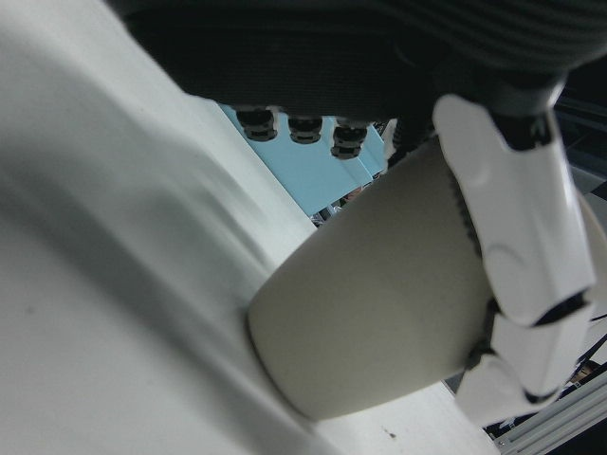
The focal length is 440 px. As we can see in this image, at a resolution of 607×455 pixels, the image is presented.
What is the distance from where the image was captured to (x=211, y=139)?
0.317m

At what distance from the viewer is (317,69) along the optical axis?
0.266 feet

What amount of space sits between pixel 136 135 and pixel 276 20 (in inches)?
5.21

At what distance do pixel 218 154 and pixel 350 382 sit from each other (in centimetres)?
21.1

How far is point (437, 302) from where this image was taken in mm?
111

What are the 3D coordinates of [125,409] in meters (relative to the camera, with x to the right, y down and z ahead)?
(-0.035, 0.036, 0.085)

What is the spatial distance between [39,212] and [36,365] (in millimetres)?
40

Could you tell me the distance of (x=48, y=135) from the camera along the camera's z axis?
0.410 ft

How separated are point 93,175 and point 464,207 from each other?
0.346ft

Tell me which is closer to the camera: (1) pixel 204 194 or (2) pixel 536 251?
(2) pixel 536 251

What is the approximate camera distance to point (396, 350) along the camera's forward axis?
120mm

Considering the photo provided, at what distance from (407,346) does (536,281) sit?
0.163 feet

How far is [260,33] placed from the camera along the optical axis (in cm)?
7.6

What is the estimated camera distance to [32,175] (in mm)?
106

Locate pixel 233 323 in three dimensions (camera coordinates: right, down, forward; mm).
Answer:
(-25, 34, 152)

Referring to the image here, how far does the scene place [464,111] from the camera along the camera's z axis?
7.5 centimetres

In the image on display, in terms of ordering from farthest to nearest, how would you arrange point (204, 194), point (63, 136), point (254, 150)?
point (254, 150) > point (204, 194) > point (63, 136)

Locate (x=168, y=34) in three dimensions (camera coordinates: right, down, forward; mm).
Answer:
(-24, -34, 78)

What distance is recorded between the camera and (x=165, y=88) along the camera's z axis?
0.293 m

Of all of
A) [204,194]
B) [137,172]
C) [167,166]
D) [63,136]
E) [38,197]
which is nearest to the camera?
[38,197]

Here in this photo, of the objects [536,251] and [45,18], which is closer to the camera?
[536,251]

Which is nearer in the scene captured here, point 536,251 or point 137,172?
point 536,251

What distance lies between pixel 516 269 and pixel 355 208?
5.5 cm
